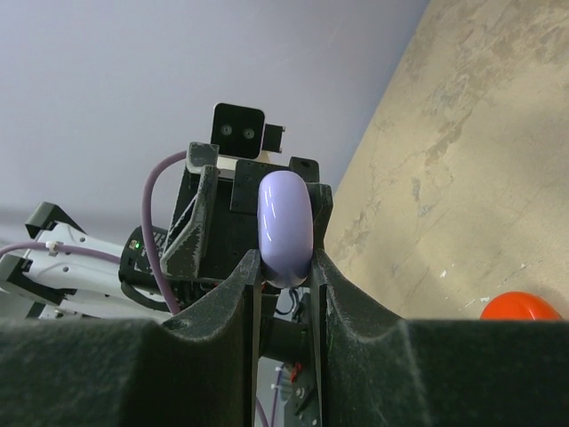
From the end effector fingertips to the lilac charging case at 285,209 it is 2.7 cm.
